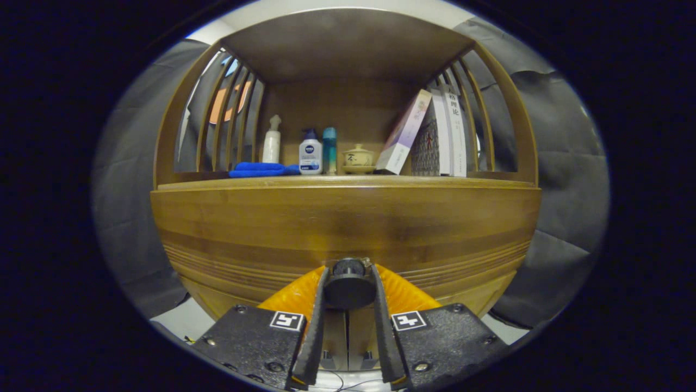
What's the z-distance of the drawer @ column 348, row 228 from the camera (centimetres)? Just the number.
13.3
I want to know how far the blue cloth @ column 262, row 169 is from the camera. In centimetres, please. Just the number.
32.1
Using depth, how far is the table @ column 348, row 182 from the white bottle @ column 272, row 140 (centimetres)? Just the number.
38.1
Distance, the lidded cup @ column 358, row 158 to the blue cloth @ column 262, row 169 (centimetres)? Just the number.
21.6
